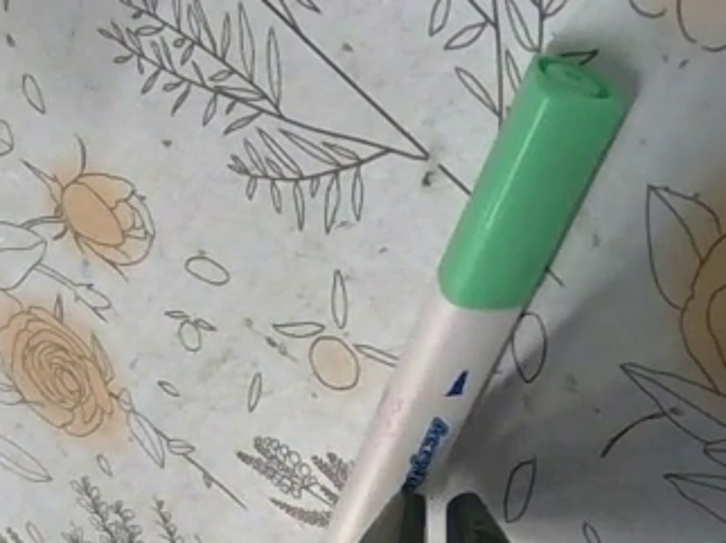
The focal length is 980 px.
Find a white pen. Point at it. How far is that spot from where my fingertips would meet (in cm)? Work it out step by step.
Where the fingertips would meet: pixel (434, 514), depth ≈ 14.9 cm
White pen: pixel (567, 111), depth ≈ 10.8 cm
Ahead = object depth - fingertip depth = 10.8 - 14.9 = -4.1 cm
Right of the fingertips ≈ 1.5 cm
Down from the fingertips ≈ -5.0 cm
Straight-line distance = √(ahead² + right² + down²) = √((-4.1)² + 1.5² + (-5.0)²) = 6.6 cm
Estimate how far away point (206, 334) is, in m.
0.163
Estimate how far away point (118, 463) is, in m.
0.190
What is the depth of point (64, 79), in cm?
15.1
